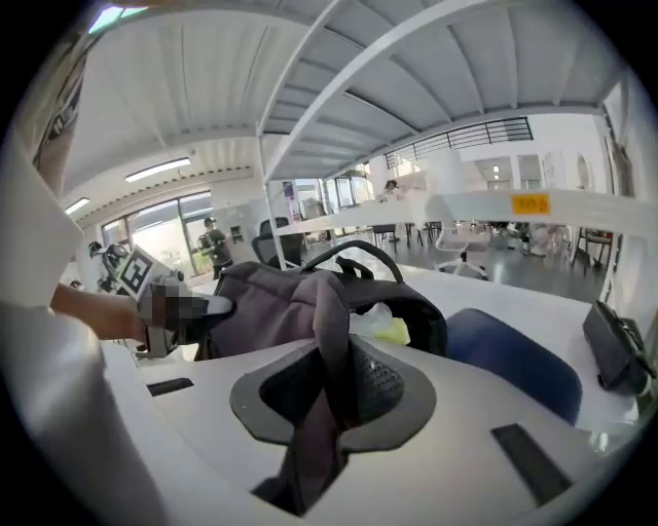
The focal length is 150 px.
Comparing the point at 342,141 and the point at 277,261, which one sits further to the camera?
the point at 277,261

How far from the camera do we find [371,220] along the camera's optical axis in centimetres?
39.5

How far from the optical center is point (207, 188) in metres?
3.13

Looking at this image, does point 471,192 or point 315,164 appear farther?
point 315,164

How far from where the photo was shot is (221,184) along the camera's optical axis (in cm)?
328.1

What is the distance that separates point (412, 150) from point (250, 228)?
6688mm

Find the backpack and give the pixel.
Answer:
(297, 298)

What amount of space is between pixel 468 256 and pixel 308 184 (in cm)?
484.7

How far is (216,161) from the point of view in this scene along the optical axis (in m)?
2.64

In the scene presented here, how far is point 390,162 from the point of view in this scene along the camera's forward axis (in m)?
6.23

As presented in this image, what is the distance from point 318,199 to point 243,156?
2.60m

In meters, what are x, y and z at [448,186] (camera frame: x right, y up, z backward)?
(0.225, 0.156, -0.253)

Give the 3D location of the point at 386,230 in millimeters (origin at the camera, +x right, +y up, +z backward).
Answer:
(868, 584, -2624)

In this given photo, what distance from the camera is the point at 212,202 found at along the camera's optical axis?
324.7 centimetres

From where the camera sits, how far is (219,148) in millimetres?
2206

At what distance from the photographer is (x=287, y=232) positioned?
0.94m

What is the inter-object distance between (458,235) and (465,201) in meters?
1.52

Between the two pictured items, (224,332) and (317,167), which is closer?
(224,332)
